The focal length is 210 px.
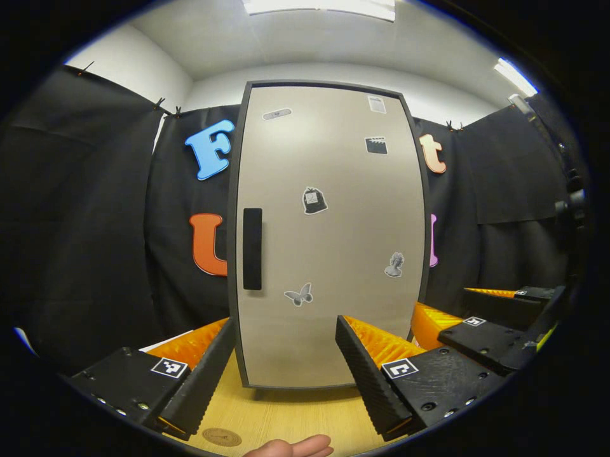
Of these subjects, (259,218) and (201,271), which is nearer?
(259,218)

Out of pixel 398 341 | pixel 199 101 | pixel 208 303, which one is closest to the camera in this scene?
pixel 398 341

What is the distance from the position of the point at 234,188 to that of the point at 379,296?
0.33m

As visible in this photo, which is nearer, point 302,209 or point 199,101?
point 302,209

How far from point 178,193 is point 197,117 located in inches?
19.72

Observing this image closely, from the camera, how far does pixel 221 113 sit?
2.753 feet

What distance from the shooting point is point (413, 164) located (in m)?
0.35

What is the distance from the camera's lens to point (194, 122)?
814 millimetres

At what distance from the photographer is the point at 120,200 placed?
570mm

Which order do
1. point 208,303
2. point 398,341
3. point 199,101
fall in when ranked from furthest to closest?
1. point 199,101
2. point 208,303
3. point 398,341

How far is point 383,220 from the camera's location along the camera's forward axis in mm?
340

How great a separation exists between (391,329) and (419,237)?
0.21m

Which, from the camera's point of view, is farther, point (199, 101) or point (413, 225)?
point (199, 101)

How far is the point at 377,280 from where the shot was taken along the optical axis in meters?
0.34

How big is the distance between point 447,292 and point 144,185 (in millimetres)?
1540

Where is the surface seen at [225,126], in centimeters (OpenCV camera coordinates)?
(-38.3, -57.5, 83.0)

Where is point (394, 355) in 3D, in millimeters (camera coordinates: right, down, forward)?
(49, 76, 80)

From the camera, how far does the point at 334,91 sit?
34.8cm

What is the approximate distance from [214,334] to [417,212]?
38.0 cm

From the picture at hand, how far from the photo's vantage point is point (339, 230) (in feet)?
1.10

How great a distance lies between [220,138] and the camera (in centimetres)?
82.2

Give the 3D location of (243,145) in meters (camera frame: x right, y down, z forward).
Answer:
(-0.108, -0.171, 0.327)

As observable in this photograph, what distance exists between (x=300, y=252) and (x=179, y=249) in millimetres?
670
